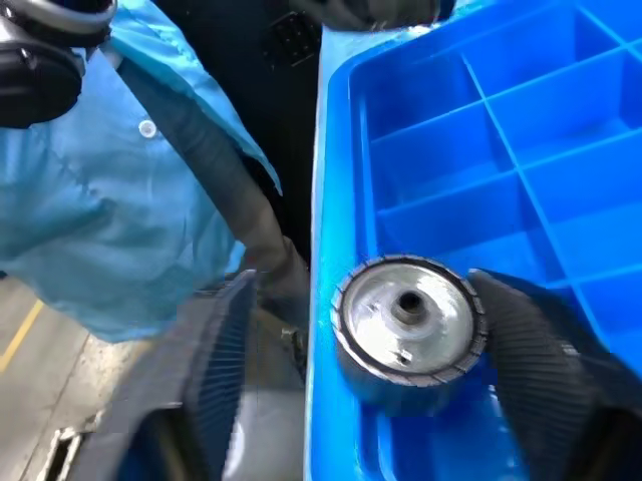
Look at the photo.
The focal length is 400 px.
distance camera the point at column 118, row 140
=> around 402mm
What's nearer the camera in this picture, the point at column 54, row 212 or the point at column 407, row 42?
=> the point at column 407, row 42
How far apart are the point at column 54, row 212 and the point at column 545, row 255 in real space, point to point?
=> around 413mm
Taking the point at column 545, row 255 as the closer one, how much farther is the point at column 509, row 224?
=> around 22mm
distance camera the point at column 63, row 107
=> around 266mm
